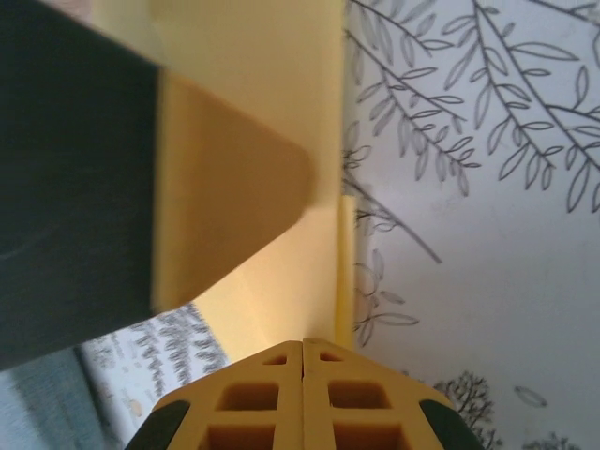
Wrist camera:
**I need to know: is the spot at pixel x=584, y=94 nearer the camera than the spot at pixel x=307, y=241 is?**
Yes

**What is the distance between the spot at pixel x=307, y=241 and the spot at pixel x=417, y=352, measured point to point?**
3.7 cm

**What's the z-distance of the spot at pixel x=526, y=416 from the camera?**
7.5 cm

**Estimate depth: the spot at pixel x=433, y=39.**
7.0 cm

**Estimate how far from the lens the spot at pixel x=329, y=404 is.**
6.3 cm

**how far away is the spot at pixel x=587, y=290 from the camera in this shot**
6.5 cm

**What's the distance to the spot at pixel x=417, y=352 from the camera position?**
8.6 cm

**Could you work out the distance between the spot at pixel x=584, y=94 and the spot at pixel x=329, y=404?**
6.6 cm

